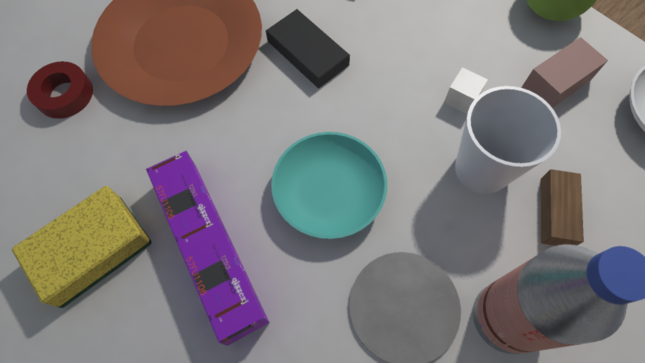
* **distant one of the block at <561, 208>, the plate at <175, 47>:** plate
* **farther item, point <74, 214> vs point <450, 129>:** point <450, 129>
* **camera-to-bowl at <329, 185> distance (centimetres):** 47.3
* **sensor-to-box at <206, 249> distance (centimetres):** 41.5
